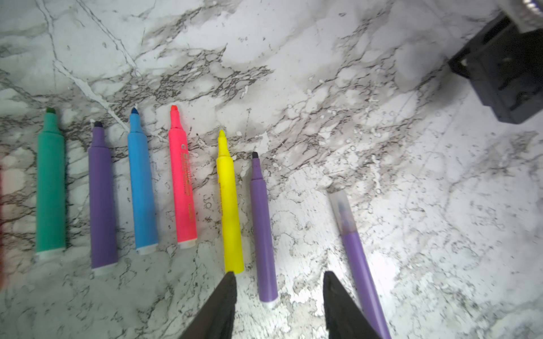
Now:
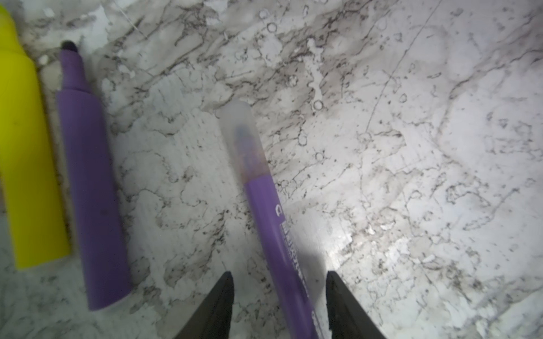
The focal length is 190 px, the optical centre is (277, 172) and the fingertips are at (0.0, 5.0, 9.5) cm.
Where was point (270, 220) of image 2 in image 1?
[359, 258]
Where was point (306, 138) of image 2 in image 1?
[372, 209]
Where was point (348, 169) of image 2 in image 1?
[396, 229]
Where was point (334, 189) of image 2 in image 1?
[389, 240]
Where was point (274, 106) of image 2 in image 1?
[354, 190]
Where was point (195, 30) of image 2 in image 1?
[313, 147]
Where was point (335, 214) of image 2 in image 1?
[390, 255]
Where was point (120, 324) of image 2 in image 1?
[266, 316]
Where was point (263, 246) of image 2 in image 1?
[352, 272]
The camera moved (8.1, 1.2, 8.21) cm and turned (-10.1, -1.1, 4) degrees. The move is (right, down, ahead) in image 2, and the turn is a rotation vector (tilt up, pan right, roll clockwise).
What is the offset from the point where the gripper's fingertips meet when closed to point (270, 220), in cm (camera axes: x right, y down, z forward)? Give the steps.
Same point in image 1: (359, 258)
Lens distortion: small
With the camera's turn undone = (359, 258) rotated by (10.1, 1.1, -4) degrees = (363, 215)
Disparity in x = 363 - 270 = 93 px
Pixels from centre = 363 - 277 = 86 px
Depth = (focal length * move right - pixels from centre * move ahead) / disparity = (190 * 8.1 - 86 * 8.21) / 93 = (1539 - 706.06) / 93 = 832.94 / 93 = 9.0 cm
Right of the camera ~ -0.3 cm
Down from the camera ~ 2.1 cm
Offset = (right, down, depth) - fingertips = (-0.3, 2.1, 9.0) - (0.0, 5.0, 9.5) = (-0.3, -2.9, -0.5) cm
Between the fingers? no
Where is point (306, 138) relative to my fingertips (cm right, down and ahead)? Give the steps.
Same point in image 1: (372, 209)
Lens distortion: small
With the camera's turn undone = (372, 209) rotated by (10.1, 1.1, -4) degrees = (376, 169)
Disparity in x = 376 - 306 = 70 px
Pixels from centre = 376 - 277 = 99 px
Depth = (focal length * move right - pixels from centre * move ahead) / disparity = (190 * 8.1 - 99 * 8.21) / 70 = (1539 - 812.79) / 70 = 726.21 / 70 = 10.4 cm
Right of the camera ~ 1.6 cm
Down from the camera ~ -1.7 cm
Offset = (right, down, depth) - fingertips = (1.6, -1.7, 10.4) - (0.0, 5.0, 9.5) = (1.6, -6.7, 0.9) cm
Between the fingers? no
